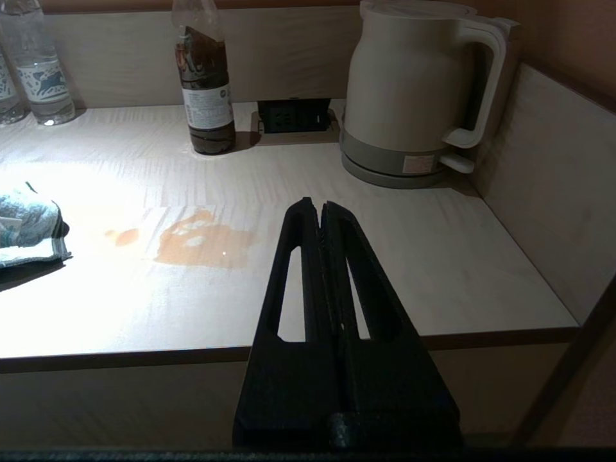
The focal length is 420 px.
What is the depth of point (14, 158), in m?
0.593
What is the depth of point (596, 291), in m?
0.324
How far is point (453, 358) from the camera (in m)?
0.349
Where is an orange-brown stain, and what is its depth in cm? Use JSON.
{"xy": [201, 242], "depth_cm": 43.3}
